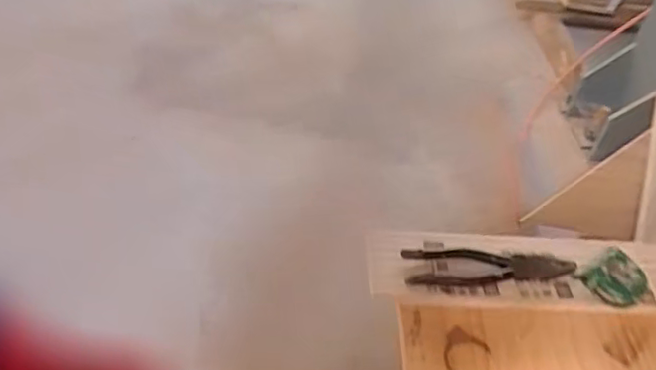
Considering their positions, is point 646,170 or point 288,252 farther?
point 288,252

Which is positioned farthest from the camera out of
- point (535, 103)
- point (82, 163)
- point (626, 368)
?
point (82, 163)

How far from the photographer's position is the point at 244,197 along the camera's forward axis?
1.890m

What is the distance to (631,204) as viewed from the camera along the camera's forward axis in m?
1.368

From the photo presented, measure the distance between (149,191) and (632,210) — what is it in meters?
1.406

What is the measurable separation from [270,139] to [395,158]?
0.384m

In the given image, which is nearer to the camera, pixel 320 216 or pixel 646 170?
pixel 646 170

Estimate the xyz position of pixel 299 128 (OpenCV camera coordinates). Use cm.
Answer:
(-8.5, -16.9, 179.6)

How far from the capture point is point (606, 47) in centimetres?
156.2

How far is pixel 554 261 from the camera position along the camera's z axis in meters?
0.672

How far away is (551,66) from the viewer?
1789 mm

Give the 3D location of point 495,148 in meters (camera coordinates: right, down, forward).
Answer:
(0.489, -0.106, 1.744)

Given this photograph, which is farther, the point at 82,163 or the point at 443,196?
the point at 82,163

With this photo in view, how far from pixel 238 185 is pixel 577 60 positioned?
106.4cm

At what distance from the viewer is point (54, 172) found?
6.796 feet

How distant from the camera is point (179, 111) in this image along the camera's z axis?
1.864m

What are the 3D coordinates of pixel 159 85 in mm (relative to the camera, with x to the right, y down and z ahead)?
(-527, -312, 1865)

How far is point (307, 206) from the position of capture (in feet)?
6.172

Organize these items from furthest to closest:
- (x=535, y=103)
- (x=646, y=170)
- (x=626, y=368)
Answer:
1. (x=535, y=103)
2. (x=646, y=170)
3. (x=626, y=368)

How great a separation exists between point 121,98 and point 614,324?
1611 mm

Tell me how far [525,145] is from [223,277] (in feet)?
3.293

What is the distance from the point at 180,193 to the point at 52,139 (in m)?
0.496

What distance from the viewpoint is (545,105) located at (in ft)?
5.607
